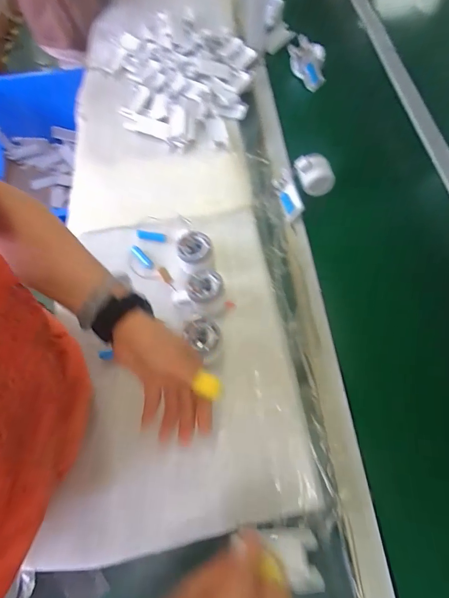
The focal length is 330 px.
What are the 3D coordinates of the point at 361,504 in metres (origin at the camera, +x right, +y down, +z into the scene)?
(0.179, 0.268, 0.425)

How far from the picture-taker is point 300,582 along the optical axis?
0.957 feet

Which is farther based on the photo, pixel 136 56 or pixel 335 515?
pixel 136 56

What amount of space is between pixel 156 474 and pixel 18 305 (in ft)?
0.979

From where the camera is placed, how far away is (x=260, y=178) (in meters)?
0.678

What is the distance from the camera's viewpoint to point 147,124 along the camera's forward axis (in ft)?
2.352

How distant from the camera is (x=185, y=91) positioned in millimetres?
730

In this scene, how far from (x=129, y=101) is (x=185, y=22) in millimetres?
301

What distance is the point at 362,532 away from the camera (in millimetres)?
411

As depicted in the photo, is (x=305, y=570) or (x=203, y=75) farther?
(x=203, y=75)

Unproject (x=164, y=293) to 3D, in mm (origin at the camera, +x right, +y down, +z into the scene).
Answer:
(-97, -8, 530)

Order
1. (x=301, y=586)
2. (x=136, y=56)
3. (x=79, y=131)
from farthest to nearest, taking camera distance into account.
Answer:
(x=136, y=56), (x=79, y=131), (x=301, y=586)

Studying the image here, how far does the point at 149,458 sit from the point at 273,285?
0.328 metres

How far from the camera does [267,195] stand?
2.120ft

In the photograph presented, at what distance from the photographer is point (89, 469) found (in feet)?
1.397

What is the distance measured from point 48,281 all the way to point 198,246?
0.256 metres

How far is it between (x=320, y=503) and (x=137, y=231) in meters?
0.509

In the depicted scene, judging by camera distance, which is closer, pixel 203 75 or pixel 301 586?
pixel 301 586

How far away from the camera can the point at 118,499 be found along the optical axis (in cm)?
41.0

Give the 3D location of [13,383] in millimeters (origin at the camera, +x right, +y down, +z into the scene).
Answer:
(-148, 59, 227)

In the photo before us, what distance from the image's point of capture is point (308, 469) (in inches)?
16.99

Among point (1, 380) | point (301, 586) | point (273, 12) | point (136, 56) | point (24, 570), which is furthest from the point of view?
point (273, 12)

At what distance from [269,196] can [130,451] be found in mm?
503
